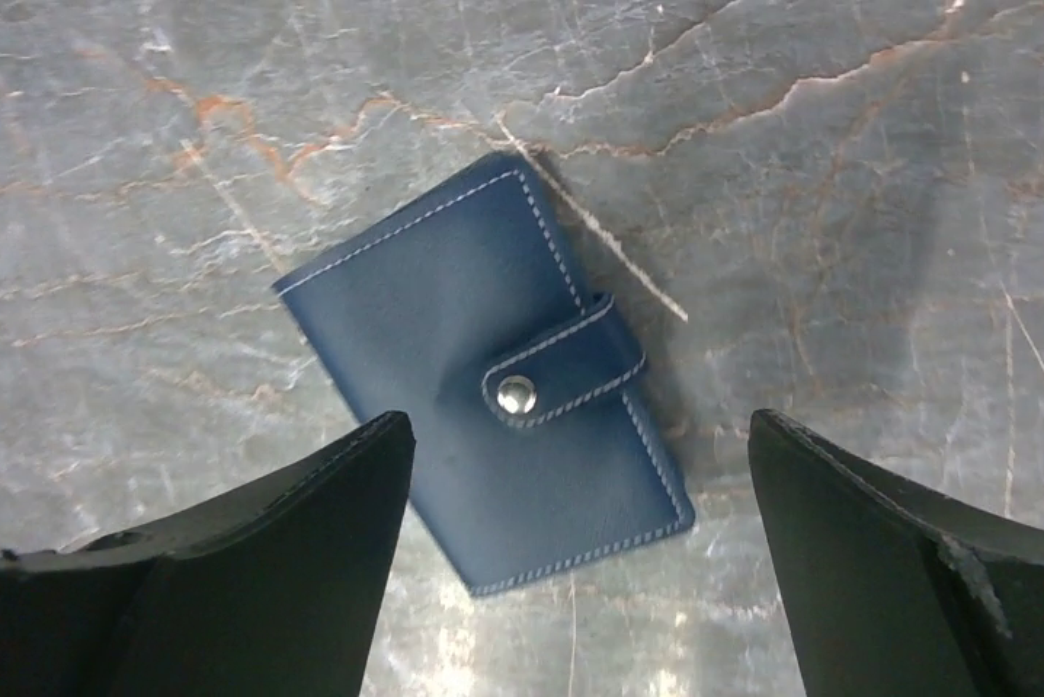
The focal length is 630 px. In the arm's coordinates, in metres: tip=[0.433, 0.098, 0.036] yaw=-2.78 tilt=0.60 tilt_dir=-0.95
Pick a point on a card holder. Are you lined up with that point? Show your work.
Card holder: at (463, 332)
Spot straight below the gripper: (586, 410)
Offset right in the picture ≈ -0.033 m
Offset up in the picture ≈ 0.018 m
Picture right, in the arm's axes = (cos(yaw), sin(yaw)) = (cos(-2.78), sin(-2.78)) = (-0.935, -0.354)
Picture up, in the arm's axes = (-sin(yaw), cos(yaw)) = (0.354, -0.935)
Move = offset right · picture right + offset up · picture up = -0.033 · (-0.935, -0.354) + 0.018 · (0.354, -0.935) = (0.037, -0.005) m
Goal = tip + move = (0.433, 0.098) + (0.037, -0.005) = (0.470, 0.093) m
Length of the move = √(0.037² + (-0.005)²) = 0.037 m
Lined up (within 0.02 m)? 0.037 ≥ 0.02, so no
